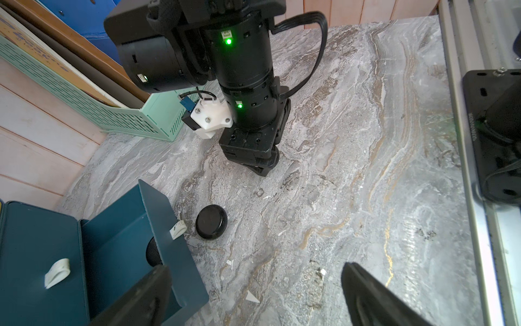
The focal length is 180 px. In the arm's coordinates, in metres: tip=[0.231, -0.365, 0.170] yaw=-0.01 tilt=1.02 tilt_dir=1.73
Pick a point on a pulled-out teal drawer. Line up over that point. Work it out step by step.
Pulled-out teal drawer: pixel (118, 240)
Going straight down, the gripper lands at: (291, 276)
Error right in the picture ≈ -0.279 m
Error up in the picture ≈ 0.052 m
Picture right, in the arm's axes = (cos(yaw), sin(yaw)) = (cos(-0.01), sin(-0.01)) = (1.000, -0.010)
Picture up, in the arm's axes = (-sin(yaw), cos(yaw)) = (0.010, 1.000)
Move = error right · picture right + error up · picture up = -0.279 · (1.000, -0.010) + 0.052 · (0.010, 1.000) = (-0.278, 0.055) m
Goal = tip + move = (0.231, -0.365) + (-0.278, 0.055) = (-0.047, -0.310) m
Length of the move = √((-0.278)² + 0.055²) = 0.283 m
Lined up already (within 0.02 m)? 0.283 ≥ 0.02, so no
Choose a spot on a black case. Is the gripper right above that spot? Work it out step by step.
Black case: pixel (211, 222)
Going straight down, the gripper lands at: (291, 276)
Error right in the picture ≈ -0.105 m
Error up in the picture ≈ 0.065 m
Picture right, in the arm's axes = (cos(yaw), sin(yaw)) = (cos(-0.01), sin(-0.01)) = (1.000, -0.010)
Picture up, in the arm's axes = (-sin(yaw), cos(yaw)) = (0.010, 1.000)
Move = error right · picture right + error up · picture up = -0.105 · (1.000, -0.010) + 0.065 · (0.010, 1.000) = (-0.104, 0.066) m
Goal = tip + move = (0.231, -0.365) + (-0.104, 0.066) = (0.127, -0.299) m
Length of the move = √((-0.104)² + 0.066²) = 0.123 m
Lined up (within 0.02 m)? 0.123 ≥ 0.02, so no
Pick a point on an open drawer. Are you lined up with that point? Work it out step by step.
Open drawer: pixel (164, 214)
Going straight down, the gripper lands at: (291, 276)
Error right in the picture ≈ -0.176 m
Error up in the picture ≈ 0.077 m
Picture right, in the arm's axes = (cos(yaw), sin(yaw)) = (cos(-0.01), sin(-0.01)) = (1.000, -0.010)
Picture up, in the arm's axes = (-sin(yaw), cos(yaw)) = (0.010, 1.000)
Move = error right · picture right + error up · picture up = -0.176 · (1.000, -0.010) + 0.077 · (0.010, 1.000) = (-0.175, 0.079) m
Goal = tip + move = (0.231, -0.365) + (-0.175, 0.079) = (0.056, -0.286) m
Length of the move = √((-0.175)² + 0.079²) = 0.192 m
Lined up (within 0.02 m)? 0.192 ≥ 0.02, so no
